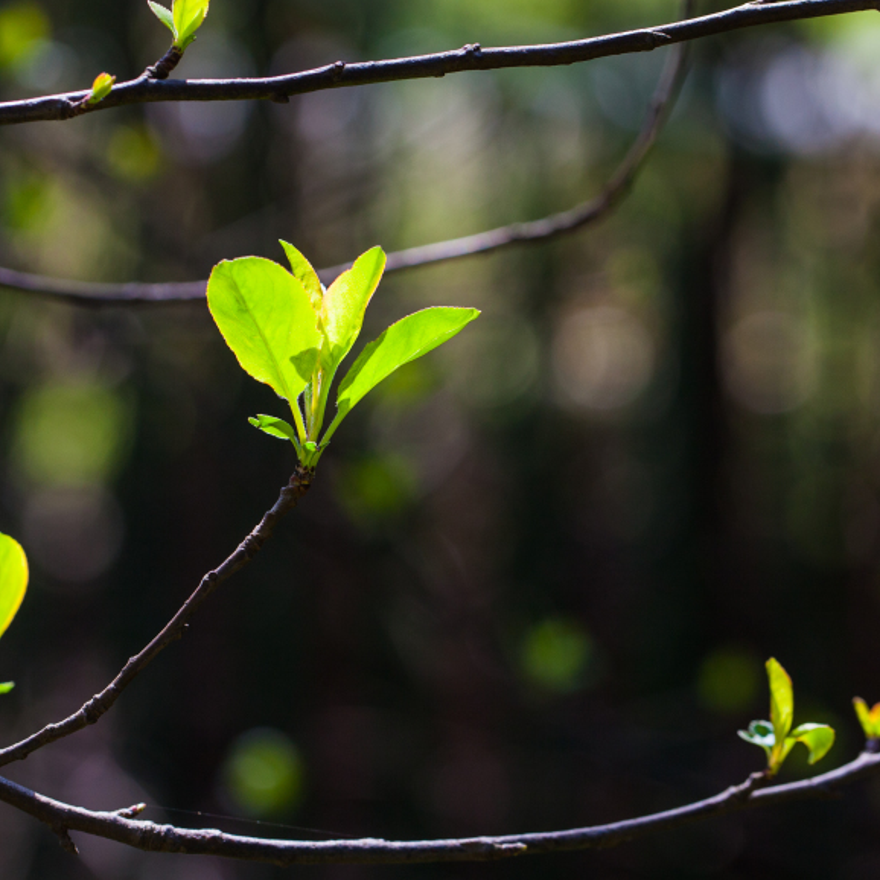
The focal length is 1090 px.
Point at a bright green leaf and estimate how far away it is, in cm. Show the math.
Position in the image: (265, 323)
Edges: (230, 262), (303, 390)
Size in pixels = √((303 - 230)² + (390 - 262)²) = 147 px
Physical size ≈ 2.1 cm
Distance from the camera = focal length · physical size / size in pixels = 1090 · 2.1 / 147 = 15.6 cm
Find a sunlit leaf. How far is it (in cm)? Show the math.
Position in the image: (398, 352)
Edges: (322, 439), (475, 308)
Size in pixels = √((475 - 322)² + (439 - 308)²) = 201 px
Physical size ≈ 2.9 cm
Distance from the camera = focal length · physical size / size in pixels = 1090 · 2.9 / 201 = 15.7 cm
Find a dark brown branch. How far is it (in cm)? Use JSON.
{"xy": [162, 635], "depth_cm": 15.7}
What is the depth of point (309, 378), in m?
0.159
